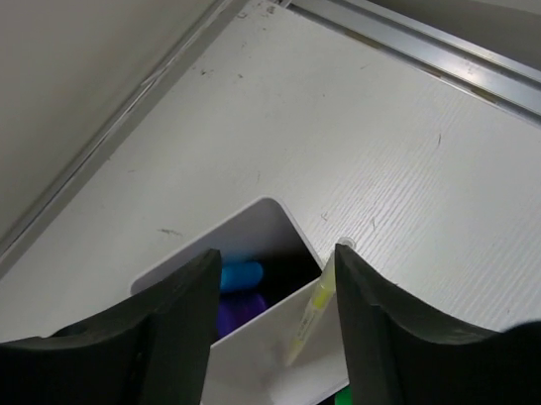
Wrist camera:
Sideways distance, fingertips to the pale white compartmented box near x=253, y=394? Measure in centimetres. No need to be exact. left: 2 cm
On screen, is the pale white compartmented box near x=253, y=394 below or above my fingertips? below
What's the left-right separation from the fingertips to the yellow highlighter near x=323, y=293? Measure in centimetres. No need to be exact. right: 2 cm
